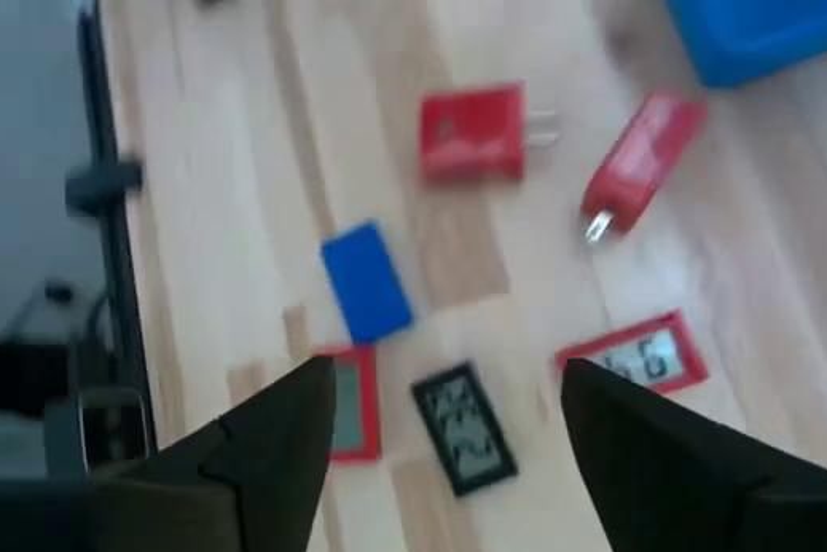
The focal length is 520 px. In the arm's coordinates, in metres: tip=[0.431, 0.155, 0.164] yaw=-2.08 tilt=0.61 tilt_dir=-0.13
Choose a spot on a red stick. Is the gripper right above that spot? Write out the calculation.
Red stick: at (641, 152)
Going straight down, the gripper lands at: (504, 387)
Error right in the picture ≈ 0.067 m
Error up in the picture ≈ 0.103 m
Picture right, in the arm's axes = (cos(yaw), sin(yaw)) = (cos(-2.08), sin(-2.08)) = (-0.487, -0.873)
Picture up, in the arm's axes = (-sin(yaw), cos(yaw)) = (0.873, -0.487)
Move = error right * picture right + error up * picture up = 0.067 * (-0.487, -0.873) + 0.103 * (0.873, -0.487) = (0.057, -0.109) m
Goal = tip + move = (0.431, 0.155) + (0.057, -0.109) = (0.488, 0.046) m
Length of the move = sqrt(0.057^2 + (-0.109)^2) = 0.123 m
Lined up (within 0.02 m)? 0.123 >= 0.02, so no
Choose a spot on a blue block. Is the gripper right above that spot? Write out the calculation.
Blue block: at (367, 283)
Going straight down, the gripper lands at: (504, 387)
Error right in the picture ≈ -0.071 m
Error up in the picture ≈ 0.055 m
Picture right, in the arm's axes = (cos(yaw), sin(yaw)) = (cos(-2.08), sin(-2.08)) = (-0.487, -0.873)
Picture up, in the arm's axes = (-sin(yaw), cos(yaw)) = (0.873, -0.487)
Move = error right * picture right + error up * picture up = -0.071 * (-0.487, -0.873) + 0.055 * (0.873, -0.487) = (0.083, 0.035) m
Goal = tip + move = (0.431, 0.155) + (0.083, 0.035) = (0.514, 0.190) m
Length of the move = sqrt(0.083^2 + 0.035^2) = 0.090 m
Lined up (within 0.02 m)? 0.090 >= 0.02, so no
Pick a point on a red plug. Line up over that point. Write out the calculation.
Red plug: at (474, 131)
Going straight down, the gripper lands at: (504, 387)
Error right in the picture ≈ -0.009 m
Error up in the picture ≈ 0.131 m
Picture right, in the arm's axes = (cos(yaw), sin(yaw)) = (cos(-2.08), sin(-2.08)) = (-0.487, -0.873)
Picture up, in the arm's axes = (-sin(yaw), cos(yaw)) = (0.873, -0.487)
Move = error right * picture right + error up * picture up = -0.009 * (-0.487, -0.873) + 0.131 * (0.873, -0.487) = (0.119, -0.056) m
Goal = tip + move = (0.431, 0.155) + (0.119, -0.056) = (0.550, 0.099) m
Length of the move = sqrt(0.119^2 + (-0.056)^2) = 0.132 m
Lined up to begin with (within 0.02 m)? 0.132 >= 0.02, so no
